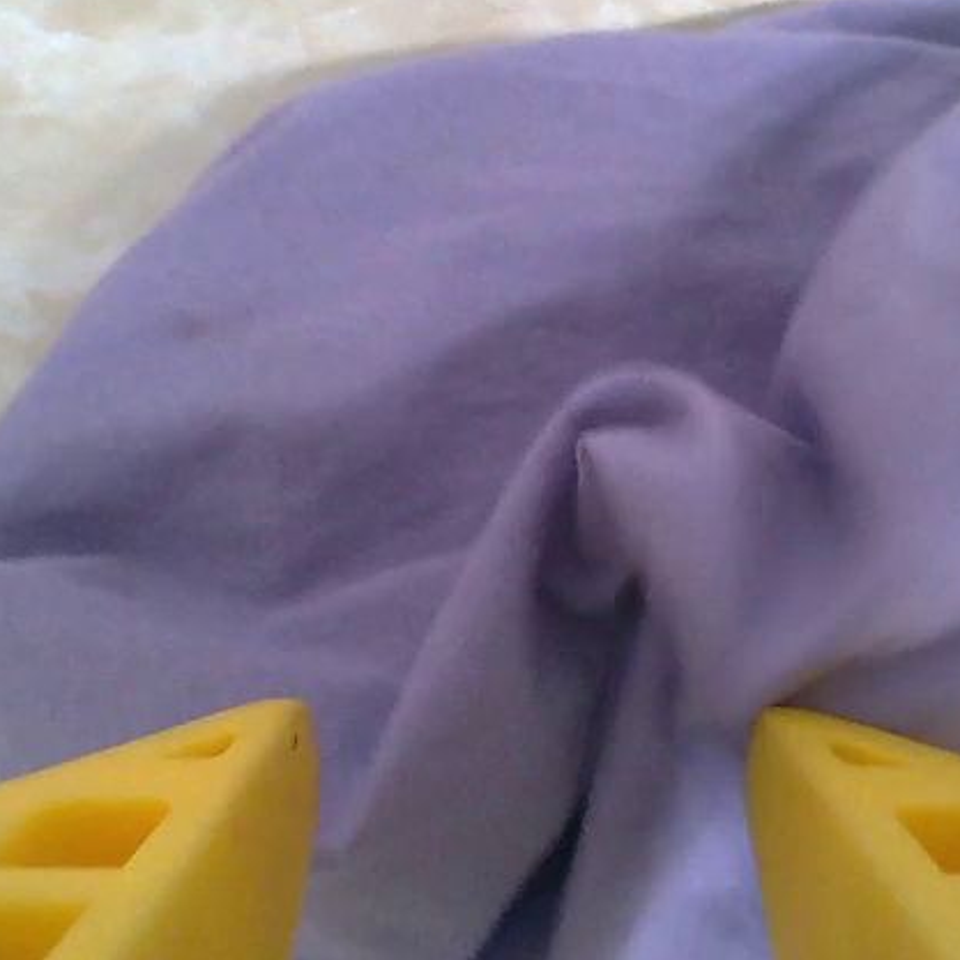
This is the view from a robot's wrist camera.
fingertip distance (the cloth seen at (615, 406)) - 4 centimeters.
